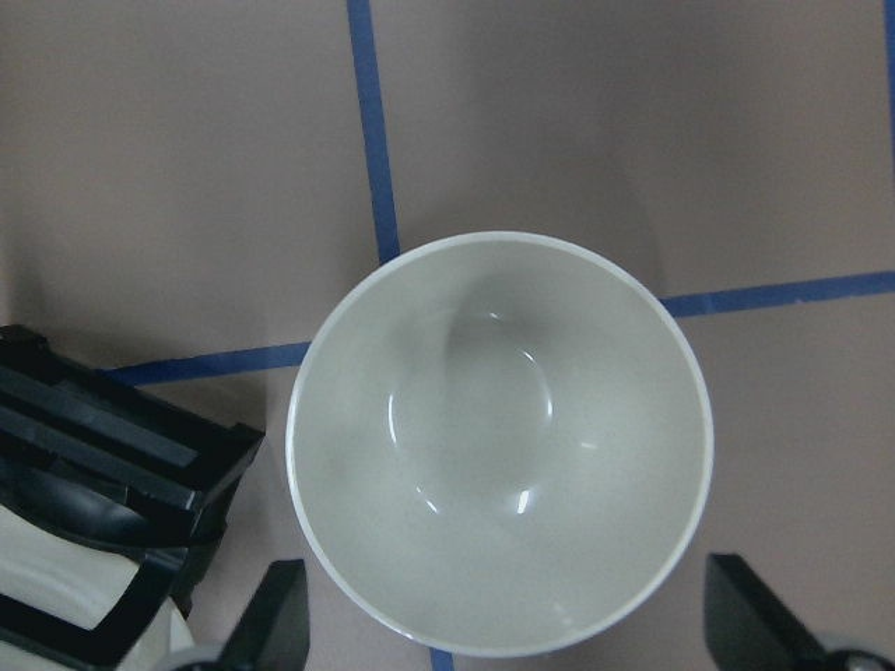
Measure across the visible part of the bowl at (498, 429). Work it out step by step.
Actual size ≈ 14.9 cm
Edges: (287, 444), (712, 444)
Size in the image = 712 − 287 = 425 px
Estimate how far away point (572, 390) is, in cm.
29.0
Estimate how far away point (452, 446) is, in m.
0.296
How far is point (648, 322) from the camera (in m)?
0.234
